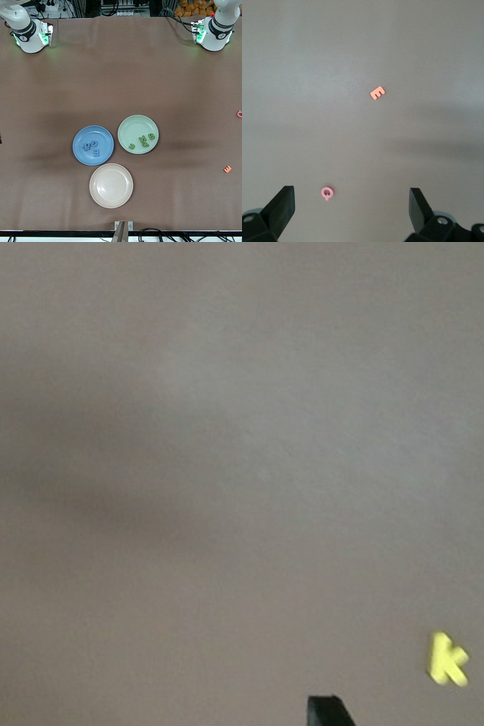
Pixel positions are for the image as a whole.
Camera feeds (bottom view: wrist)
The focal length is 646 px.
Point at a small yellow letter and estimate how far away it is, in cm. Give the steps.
Position in the image: (449, 658)
Edge pixels: (448, 635), (448, 683)
Apparent size = 683 − 635 = 48 px
Actual size ≈ 3.4 cm
Depth = focal length × actual size ÷ apparent size = 646 × 3.4 ÷ 48 = 45.8 cm
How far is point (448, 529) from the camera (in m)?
0.425
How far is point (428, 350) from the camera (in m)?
0.414
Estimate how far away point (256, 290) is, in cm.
41.6
